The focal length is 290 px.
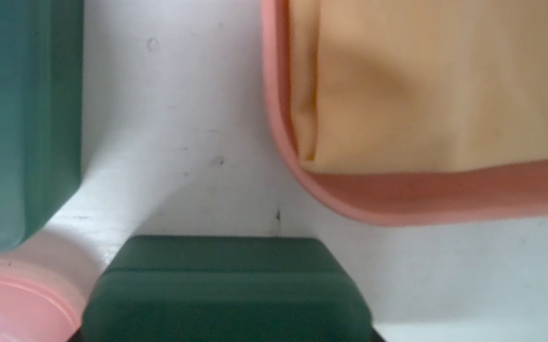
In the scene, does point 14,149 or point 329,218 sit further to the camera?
point 329,218

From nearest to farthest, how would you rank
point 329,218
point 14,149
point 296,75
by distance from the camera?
point 14,149
point 296,75
point 329,218

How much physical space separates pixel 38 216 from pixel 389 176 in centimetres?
8.9

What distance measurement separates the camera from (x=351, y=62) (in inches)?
2.65

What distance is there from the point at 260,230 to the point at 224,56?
0.164 feet

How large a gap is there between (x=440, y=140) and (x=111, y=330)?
8.6cm

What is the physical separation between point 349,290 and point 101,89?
81 mm

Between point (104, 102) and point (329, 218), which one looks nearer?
point (104, 102)

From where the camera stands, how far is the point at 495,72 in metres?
0.075

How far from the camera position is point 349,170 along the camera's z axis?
72 millimetres

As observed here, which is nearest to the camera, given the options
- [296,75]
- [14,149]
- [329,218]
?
[14,149]

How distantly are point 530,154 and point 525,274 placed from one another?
4.8 centimetres

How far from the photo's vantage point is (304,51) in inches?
2.74

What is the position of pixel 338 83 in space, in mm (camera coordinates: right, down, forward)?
(14, -19, 69)

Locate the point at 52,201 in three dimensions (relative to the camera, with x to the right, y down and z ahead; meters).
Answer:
(-0.053, 0.007, 0.061)

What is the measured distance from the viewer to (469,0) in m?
0.068

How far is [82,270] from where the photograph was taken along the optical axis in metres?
0.085

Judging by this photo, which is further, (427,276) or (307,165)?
(427,276)

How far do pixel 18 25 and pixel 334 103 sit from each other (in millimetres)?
66

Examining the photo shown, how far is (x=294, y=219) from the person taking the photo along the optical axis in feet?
0.307

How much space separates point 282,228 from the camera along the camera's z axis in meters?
0.094

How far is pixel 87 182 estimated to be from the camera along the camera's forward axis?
0.077 m

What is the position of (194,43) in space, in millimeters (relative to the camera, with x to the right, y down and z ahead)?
(-21, -32, 74)
